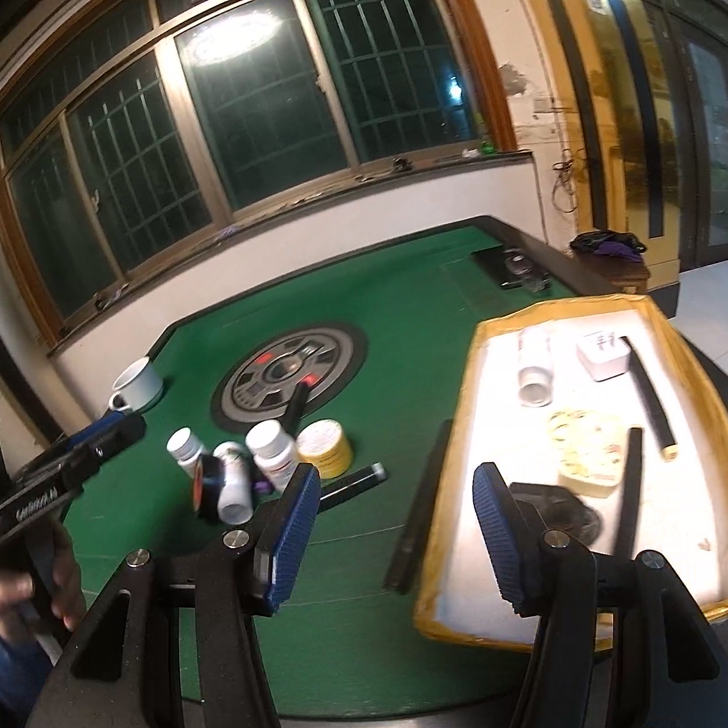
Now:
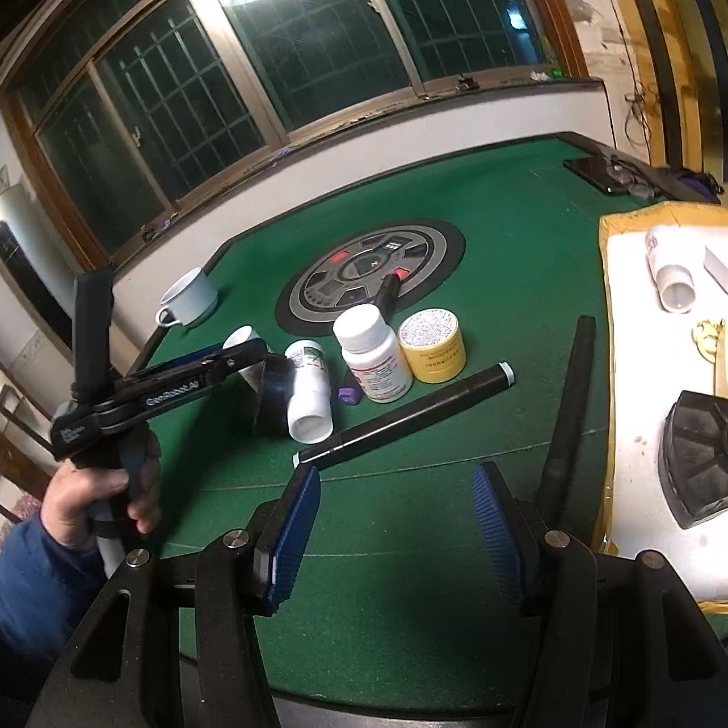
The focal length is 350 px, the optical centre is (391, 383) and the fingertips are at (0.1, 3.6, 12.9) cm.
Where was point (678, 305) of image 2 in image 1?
[537, 400]
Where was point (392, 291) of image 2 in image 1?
[301, 399]
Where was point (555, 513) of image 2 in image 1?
[402, 581]
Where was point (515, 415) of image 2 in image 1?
[384, 503]
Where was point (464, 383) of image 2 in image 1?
[346, 480]
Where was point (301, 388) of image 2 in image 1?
[226, 483]
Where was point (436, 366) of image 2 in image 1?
[326, 467]
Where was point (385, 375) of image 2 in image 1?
[287, 475]
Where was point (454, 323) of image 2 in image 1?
[339, 432]
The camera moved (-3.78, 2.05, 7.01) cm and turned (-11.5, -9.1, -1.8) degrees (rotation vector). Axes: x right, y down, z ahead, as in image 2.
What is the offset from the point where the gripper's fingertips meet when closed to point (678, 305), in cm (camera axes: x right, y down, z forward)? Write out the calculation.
Match in image 1: (537, 400)
Lens distortion: too large to triangulate
Depth by eye ≈ 17.7 cm
Right of the camera ≈ 20.0 cm
Down from the camera ≈ -5.4 cm
Offset = (right, down, depth) - fingertips = (20.0, -5.4, 17.7) - (0.1, 3.6, 12.9) = (19.9, -9.0, 4.8) cm
Between the fingers? no
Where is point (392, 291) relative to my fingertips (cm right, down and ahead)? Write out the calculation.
Match in image 1: (301, 399)
Lens distortion: small
With the camera's turn undone = (301, 399) rotated by (11.5, 9.1, 1.8) degrees = (359, 327)
Disparity in y = 327 - 291 = 36 px
Pixels from centre = 327 - 383 = -56 px
Depth = (focal length * move down - pixels from centre * move ahead) / disparity = (350 * 2.05 - (-56) * 7.01) / 36 = (717.5 - (-392.56)) / 36 = 1110.06 / 36 = 30.8 cm
Right of the camera ≈ 0.1 cm
Down from the camera ≈ -8.3 cm
Offset = (right, down, depth) - fingertips = (0.1, -8.3, 30.8) - (0.1, 3.6, 12.9) = (0.0, -11.9, 17.9) cm
Between the fingers? no
